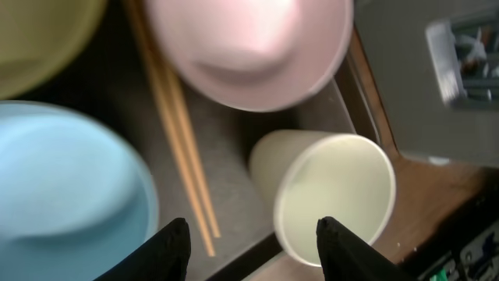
Q1. How far forward along the gripper's pointing direction does the light blue bowl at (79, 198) sit relative to the gripper's fingertips in centimetres? Just the number.
A1. 7.0

Q2. Say whether the arm needs to shift left or right to align with the light blue bowl.
A2. left

